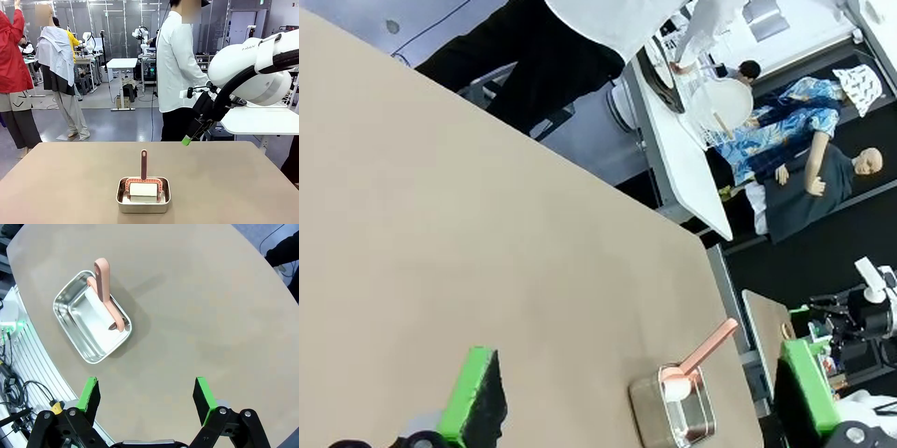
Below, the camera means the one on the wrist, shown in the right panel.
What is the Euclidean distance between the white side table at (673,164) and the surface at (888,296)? Approx. 0.82 m
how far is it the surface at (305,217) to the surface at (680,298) Approx. 0.80 m
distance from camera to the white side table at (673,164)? Approx. 1.45 m
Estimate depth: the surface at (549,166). Approx. 0.74 m
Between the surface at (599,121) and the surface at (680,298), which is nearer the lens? The surface at (680,298)
